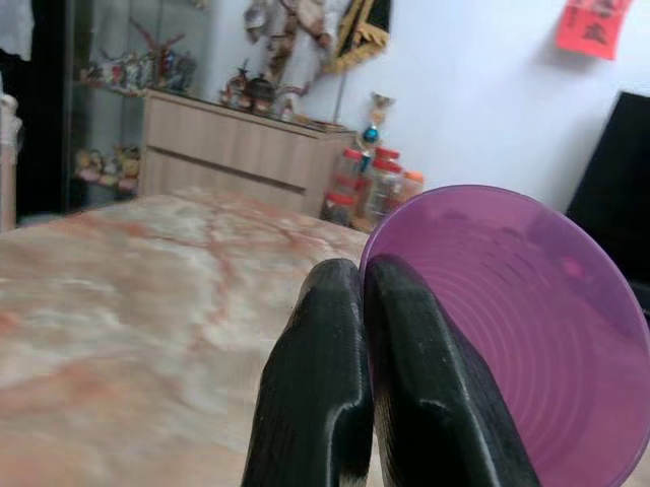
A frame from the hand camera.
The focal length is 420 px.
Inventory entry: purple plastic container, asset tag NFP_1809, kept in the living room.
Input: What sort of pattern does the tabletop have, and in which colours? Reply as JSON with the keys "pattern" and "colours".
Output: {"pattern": "marbled", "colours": ["cream", "reddish-pink"]}
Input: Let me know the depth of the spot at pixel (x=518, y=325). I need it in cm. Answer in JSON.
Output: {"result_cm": 12.5}
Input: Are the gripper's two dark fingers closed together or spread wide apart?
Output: They are closed together, pinching the rim of something.
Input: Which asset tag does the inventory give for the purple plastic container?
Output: Asset tag NFP_1809
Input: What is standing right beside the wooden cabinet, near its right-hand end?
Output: A group of clear jars with red lids stands next to it.
